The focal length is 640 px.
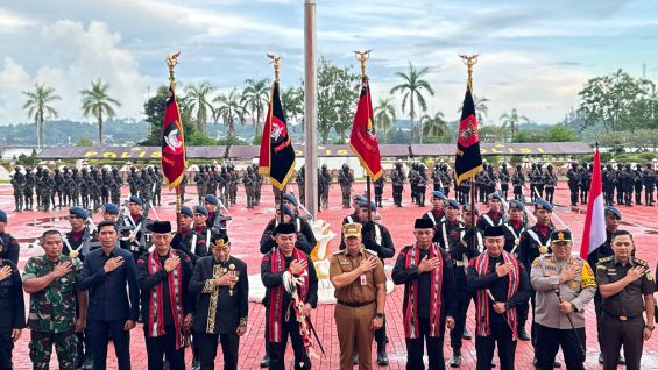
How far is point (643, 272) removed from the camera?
583 centimetres

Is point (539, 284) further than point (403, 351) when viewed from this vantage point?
No

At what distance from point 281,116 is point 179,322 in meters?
3.59

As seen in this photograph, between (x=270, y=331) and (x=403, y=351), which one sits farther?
(x=403, y=351)

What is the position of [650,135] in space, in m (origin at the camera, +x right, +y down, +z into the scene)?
(30.64, -4.72, 60.93)

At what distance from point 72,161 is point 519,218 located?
42.4m

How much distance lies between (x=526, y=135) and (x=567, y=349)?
57191mm

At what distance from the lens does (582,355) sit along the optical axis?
6.01m

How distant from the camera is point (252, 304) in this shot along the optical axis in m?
10.2

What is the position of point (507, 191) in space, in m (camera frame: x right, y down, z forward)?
(7.14, 0.26, 25.72)

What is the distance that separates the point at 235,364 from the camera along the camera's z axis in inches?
253

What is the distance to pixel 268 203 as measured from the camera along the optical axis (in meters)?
27.6

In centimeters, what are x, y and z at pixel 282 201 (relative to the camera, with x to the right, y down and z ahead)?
(-58, 21, 808)

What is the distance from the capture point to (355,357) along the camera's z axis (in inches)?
304

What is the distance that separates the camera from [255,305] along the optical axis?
10187 mm

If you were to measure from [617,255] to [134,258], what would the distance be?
4.96 meters

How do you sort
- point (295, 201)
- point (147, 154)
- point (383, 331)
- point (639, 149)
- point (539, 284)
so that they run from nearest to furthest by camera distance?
point (539, 284)
point (383, 331)
point (295, 201)
point (147, 154)
point (639, 149)

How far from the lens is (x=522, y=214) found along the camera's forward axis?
862 centimetres

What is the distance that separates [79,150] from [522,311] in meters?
44.1

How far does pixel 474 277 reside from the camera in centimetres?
624

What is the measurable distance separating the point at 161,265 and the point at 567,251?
12.9 ft

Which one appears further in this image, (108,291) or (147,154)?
(147,154)

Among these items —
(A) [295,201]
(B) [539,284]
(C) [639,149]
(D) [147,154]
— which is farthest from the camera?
(C) [639,149]
